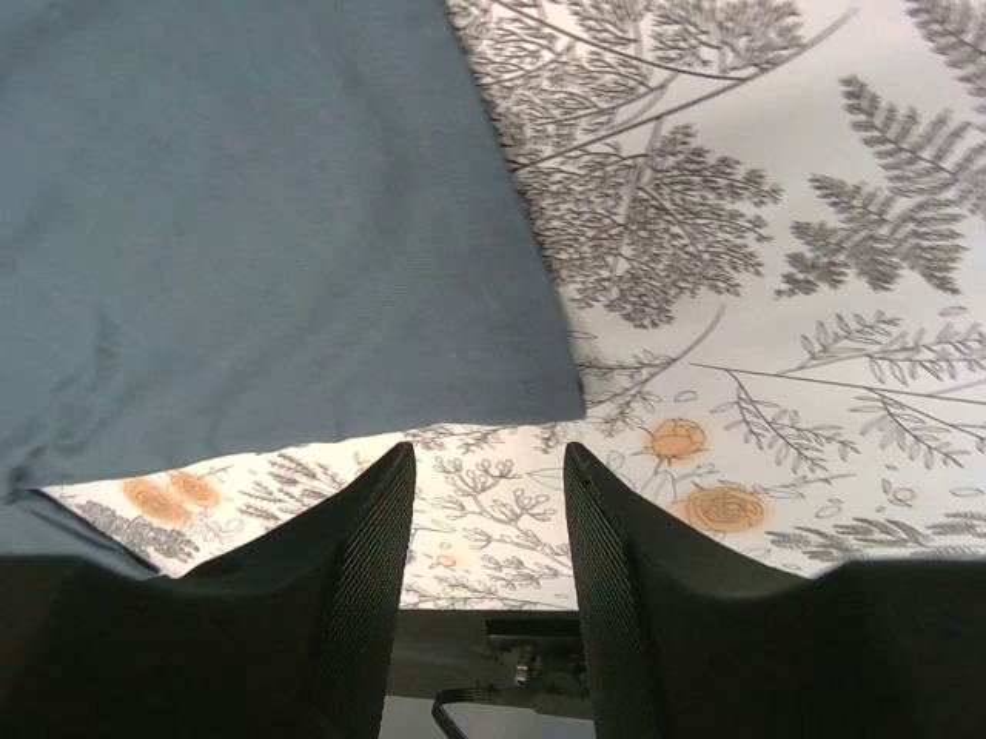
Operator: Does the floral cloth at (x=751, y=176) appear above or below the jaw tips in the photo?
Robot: Above.
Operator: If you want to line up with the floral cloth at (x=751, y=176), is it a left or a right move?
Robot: Right.
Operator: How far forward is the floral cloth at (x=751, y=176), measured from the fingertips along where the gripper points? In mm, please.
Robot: 46 mm.
